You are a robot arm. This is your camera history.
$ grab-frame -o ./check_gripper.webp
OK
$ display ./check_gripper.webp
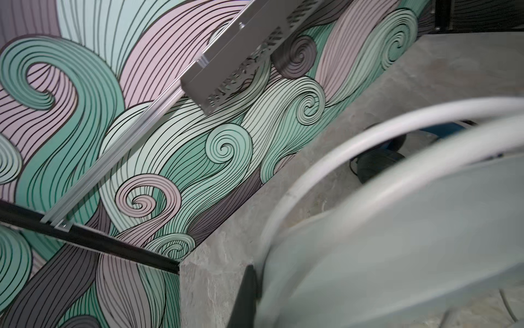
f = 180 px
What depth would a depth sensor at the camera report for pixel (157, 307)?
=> About 571 mm.
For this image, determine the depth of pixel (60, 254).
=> About 467 mm.
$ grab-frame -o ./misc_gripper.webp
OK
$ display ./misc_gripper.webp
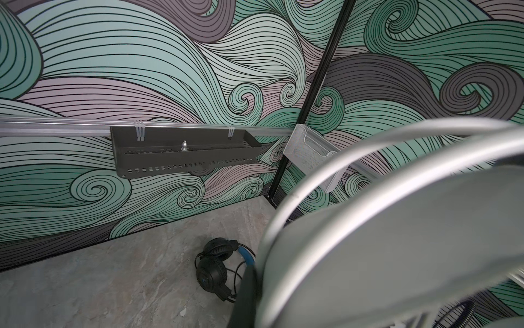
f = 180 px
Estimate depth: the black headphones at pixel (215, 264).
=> About 560 mm.
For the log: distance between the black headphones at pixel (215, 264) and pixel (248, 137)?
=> About 412 mm.
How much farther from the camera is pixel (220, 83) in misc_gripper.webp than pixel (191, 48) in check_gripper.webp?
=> 163 mm.
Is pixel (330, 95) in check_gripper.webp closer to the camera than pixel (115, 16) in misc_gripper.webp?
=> No.
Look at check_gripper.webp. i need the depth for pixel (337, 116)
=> About 619 mm.
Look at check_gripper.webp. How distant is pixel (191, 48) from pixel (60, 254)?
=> About 582 mm.
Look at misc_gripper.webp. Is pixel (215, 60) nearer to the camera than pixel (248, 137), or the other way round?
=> Pixel (215, 60).
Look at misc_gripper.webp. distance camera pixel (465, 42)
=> About 491 mm.
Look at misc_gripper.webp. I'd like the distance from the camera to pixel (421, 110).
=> About 572 mm.
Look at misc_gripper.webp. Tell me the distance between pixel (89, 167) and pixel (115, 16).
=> About 356 mm.
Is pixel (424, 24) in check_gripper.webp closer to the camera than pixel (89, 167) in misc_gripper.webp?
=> No.
